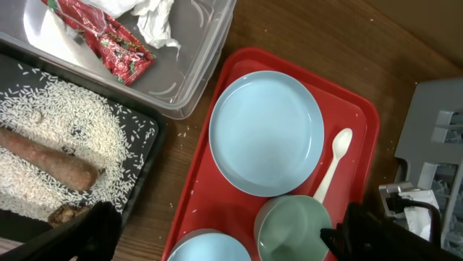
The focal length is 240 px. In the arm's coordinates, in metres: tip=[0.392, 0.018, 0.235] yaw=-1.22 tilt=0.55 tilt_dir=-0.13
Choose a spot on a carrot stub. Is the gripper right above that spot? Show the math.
Carrot stub: at (43, 163)
Going straight down, the gripper lands at: (183, 159)
Error right in the picture ≈ -0.157 m
Error up in the picture ≈ 0.000 m
Picture right, in the arm's axes = (cos(yaw), sin(yaw)) = (cos(-1.22), sin(-1.22)) = (0.344, -0.939)
Picture up, in the arm's axes = (-sin(yaw), cos(yaw)) = (0.939, 0.344)
Move = error right × picture right + error up × picture up = -0.157 × (0.344, -0.939) + 0.000 × (0.939, 0.344) = (-0.054, 0.147) m
New position = tip + move = (0.392, 0.018) + (-0.054, 0.147) = (0.338, 0.165) m
Distance to move = √((-0.054)² + 0.147²) = 0.157 m
Lined up (within 0.02 m)? 0.157 ≥ 0.02, so no
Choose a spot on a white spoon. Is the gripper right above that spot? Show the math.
White spoon: at (333, 163)
Going straight down, the gripper lands at: (183, 159)
Error right in the picture ≈ 0.244 m
Error up in the picture ≈ -0.009 m
Picture right, in the arm's axes = (cos(yaw), sin(yaw)) = (cos(-1.22), sin(-1.22)) = (0.344, -0.939)
Picture up, in the arm's axes = (-sin(yaw), cos(yaw)) = (0.939, 0.344)
Move = error right × picture right + error up × picture up = 0.244 × (0.344, -0.939) + (-0.009) × (0.939, 0.344) = (0.075, -0.232) m
New position = tip + move = (0.392, 0.018) + (0.075, -0.232) = (0.467, -0.214) m
Distance to move = √(0.075² + (-0.232)²) = 0.244 m
Lined up (within 0.02 m)? 0.244 ≥ 0.02, so no
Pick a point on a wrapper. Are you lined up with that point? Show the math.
Wrapper: at (109, 39)
Going straight down, the gripper lands at: (183, 159)
Error right in the picture ≈ -0.094 m
Error up in the picture ≈ 0.150 m
Picture right, in the arm's axes = (cos(yaw), sin(yaw)) = (cos(-1.22), sin(-1.22)) = (0.344, -0.939)
Picture up, in the arm's axes = (-sin(yaw), cos(yaw)) = (0.939, 0.344)
Move = error right × picture right + error up × picture up = -0.094 × (0.344, -0.939) + 0.150 × (0.939, 0.344) = (0.109, 0.140) m
New position = tip + move = (0.392, 0.018) + (0.109, 0.140) = (0.501, 0.158) m
Distance to move = √(0.109² + 0.140²) = 0.177 m
Lined up (within 0.02 m)? 0.177 ≥ 0.02, so no
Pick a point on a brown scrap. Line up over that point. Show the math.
Brown scrap: at (69, 212)
Going straight down, the gripper lands at: (183, 159)
Error right in the picture ≈ -0.138 m
Error up in the picture ≈ -0.062 m
Picture right, in the arm's axes = (cos(yaw), sin(yaw)) = (cos(-1.22), sin(-1.22)) = (0.344, -0.939)
Picture up, in the arm's axes = (-sin(yaw), cos(yaw)) = (0.939, 0.344)
Move = error right × picture right + error up × picture up = -0.138 × (0.344, -0.939) + (-0.062) × (0.939, 0.344) = (-0.106, 0.108) m
New position = tip + move = (0.392, 0.018) + (-0.106, 0.108) = (0.286, 0.126) m
Distance to move = √((-0.106)² + 0.108²) = 0.151 m
Lined up to begin with (within 0.02 m)? 0.151 ≥ 0.02, so no
